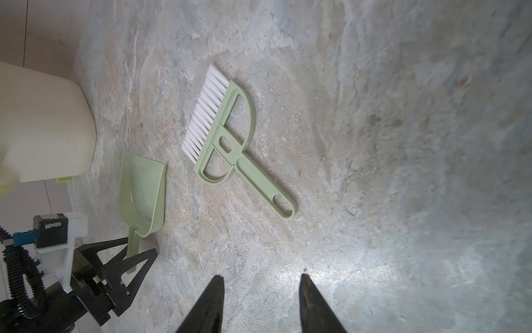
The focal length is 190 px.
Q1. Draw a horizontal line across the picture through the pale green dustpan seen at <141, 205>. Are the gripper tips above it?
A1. no

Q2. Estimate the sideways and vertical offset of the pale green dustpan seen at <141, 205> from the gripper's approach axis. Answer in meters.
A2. left 0.209 m; down 0.107 m

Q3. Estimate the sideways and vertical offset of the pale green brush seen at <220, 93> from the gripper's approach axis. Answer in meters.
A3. left 0.036 m; up 0.075 m

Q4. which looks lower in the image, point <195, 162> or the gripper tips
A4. the gripper tips

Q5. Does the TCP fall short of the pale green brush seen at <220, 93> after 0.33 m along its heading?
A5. no

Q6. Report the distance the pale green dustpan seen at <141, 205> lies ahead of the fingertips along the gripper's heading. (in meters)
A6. ~0.230 m

